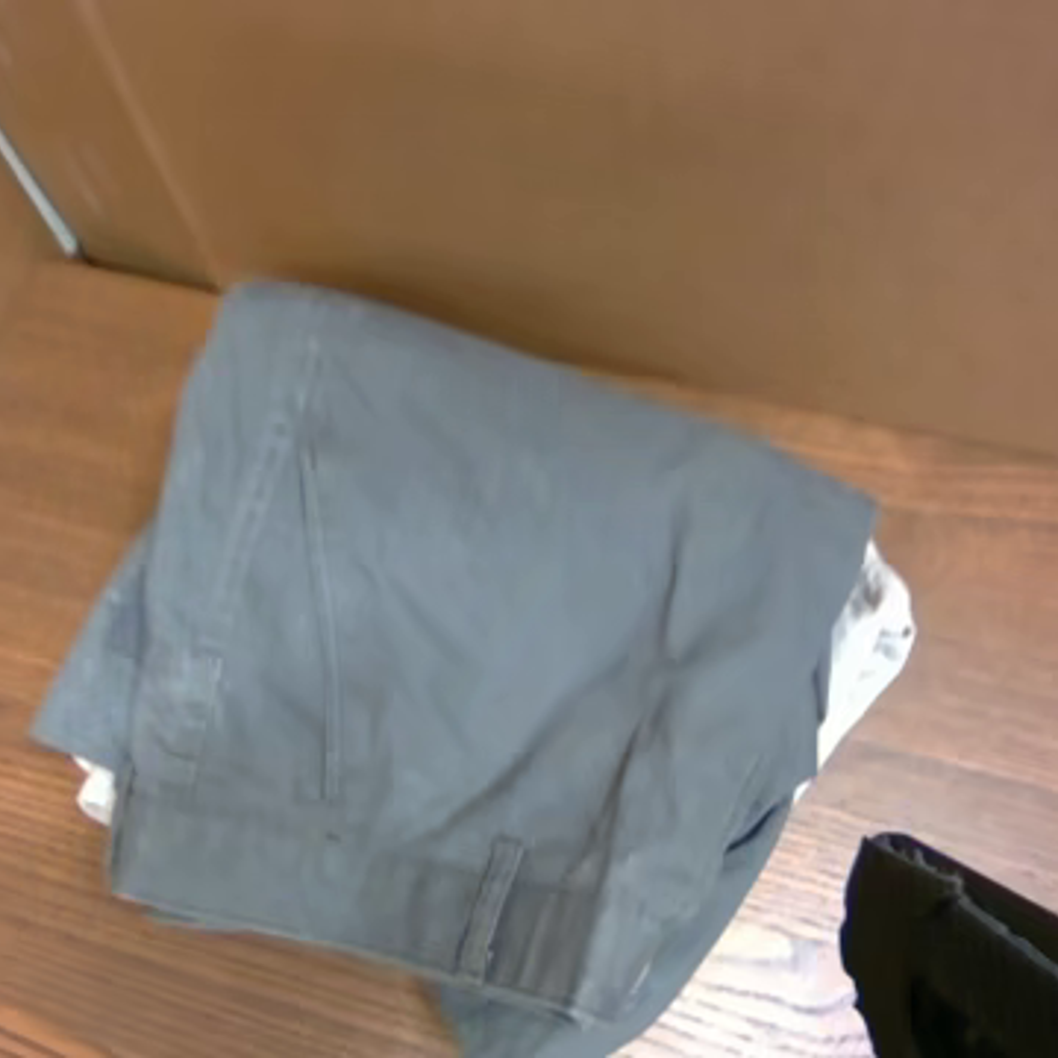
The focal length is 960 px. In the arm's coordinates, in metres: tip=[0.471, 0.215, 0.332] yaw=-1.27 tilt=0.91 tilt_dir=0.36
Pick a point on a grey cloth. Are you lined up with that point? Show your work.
Grey cloth: pixel (436, 689)
Where the gripper would land if lowered straight down: (444, 959)
Offset right in the picture ≈ -0.003 m
Offset up in the picture ≈ 0.093 m
Picture right, in the arm's axes = (cos(yaw), sin(yaw)) = (cos(-1.27), sin(-1.27)) = (0.296, -0.955)
Picture up, in the arm's axes = (-sin(yaw), cos(yaw)) = (0.955, 0.296)
Move = offset right × picture right + offset up × picture up = -0.003 × (0.296, -0.955) + 0.093 × (0.955, 0.296) = (0.088, 0.030) m
Target = tip + move = (0.471, 0.215) + (0.088, 0.030) = (0.559, 0.245) m
Distance to move = √(0.088² + 0.030²) = 0.093 m
Lined up (within 0.02 m)? 0.093 ≥ 0.02, so no
